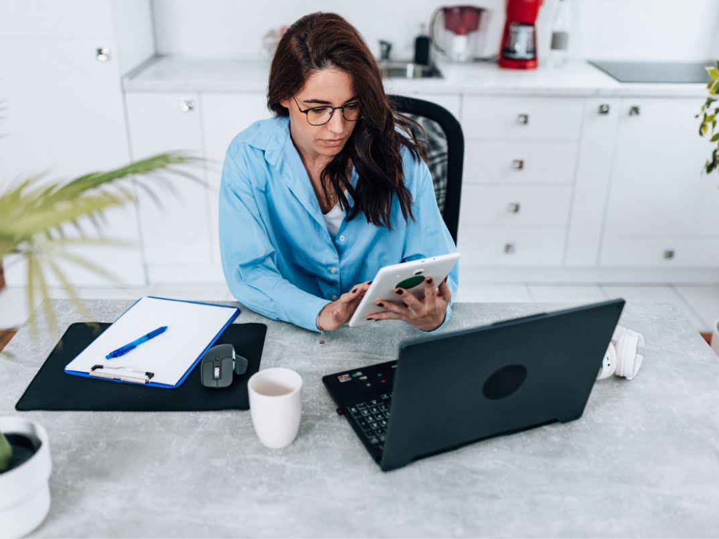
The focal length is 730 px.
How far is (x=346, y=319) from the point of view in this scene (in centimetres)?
138

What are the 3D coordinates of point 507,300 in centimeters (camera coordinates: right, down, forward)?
(64, 13, 316)

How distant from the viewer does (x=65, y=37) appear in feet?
9.15

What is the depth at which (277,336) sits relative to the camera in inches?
55.1

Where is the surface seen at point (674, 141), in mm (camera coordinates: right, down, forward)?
(1302, -530, 3009)

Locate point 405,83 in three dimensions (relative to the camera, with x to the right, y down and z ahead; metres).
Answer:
(0.18, -0.74, 2.91)

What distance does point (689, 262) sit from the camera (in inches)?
129

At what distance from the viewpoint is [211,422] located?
1.15 metres

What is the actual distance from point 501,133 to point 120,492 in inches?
92.1

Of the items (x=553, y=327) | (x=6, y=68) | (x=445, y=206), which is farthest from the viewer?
(x=6, y=68)

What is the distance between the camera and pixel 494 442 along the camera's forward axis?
1.12m

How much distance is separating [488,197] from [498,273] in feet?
1.34

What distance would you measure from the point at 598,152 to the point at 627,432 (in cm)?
210

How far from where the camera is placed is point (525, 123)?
296cm

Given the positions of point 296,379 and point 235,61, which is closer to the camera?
point 296,379

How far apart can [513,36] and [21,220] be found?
9.32 ft

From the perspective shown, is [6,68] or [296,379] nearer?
[296,379]

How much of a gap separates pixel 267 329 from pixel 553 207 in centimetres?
203

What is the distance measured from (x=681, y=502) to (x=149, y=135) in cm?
249

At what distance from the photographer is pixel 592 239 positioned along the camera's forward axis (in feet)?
10.5

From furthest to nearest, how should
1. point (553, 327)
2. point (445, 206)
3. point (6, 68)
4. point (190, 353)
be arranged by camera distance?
point (6, 68)
point (445, 206)
point (190, 353)
point (553, 327)

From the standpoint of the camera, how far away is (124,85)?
2.86 meters
